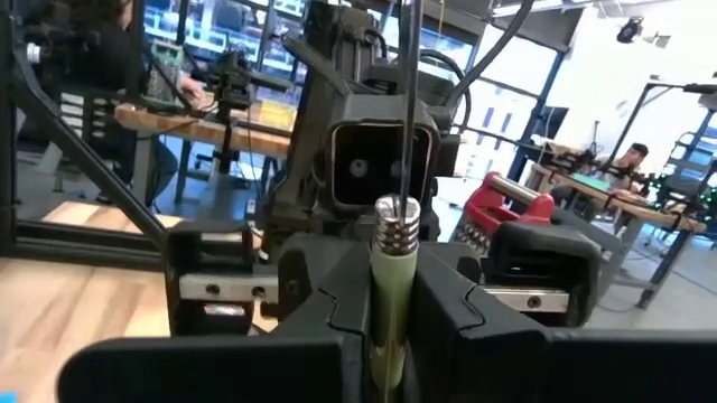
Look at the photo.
In the real scene, the surface at [212, 300] and the surface at [657, 243] are separated by 4.08m, point to point.
Along the camera's viewing axis, the surface at [687, 271] is 3.95m out.
Looking at the surface at [49, 92] and the surface at [212, 300], the one further back is the surface at [49, 92].
The distance separating the surface at [517, 253] and the surface at [612, 219] is roughly 3.61m.
The surface at [517, 253] appears at a camera distance of 0.16m.
From the viewpoint of this photo, the surface at [657, 243] is 3.18m away.
The segment joining the surface at [699, 185] and the surface at [687, 271] has a length of 1.48m.
